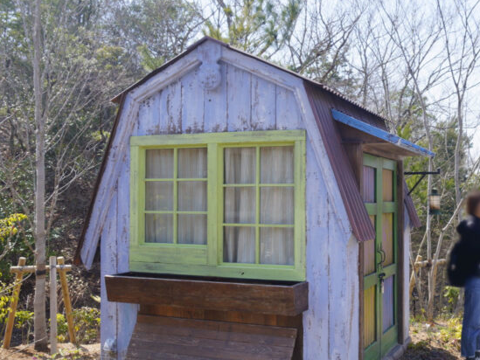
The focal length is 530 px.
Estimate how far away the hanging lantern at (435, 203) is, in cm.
696.1
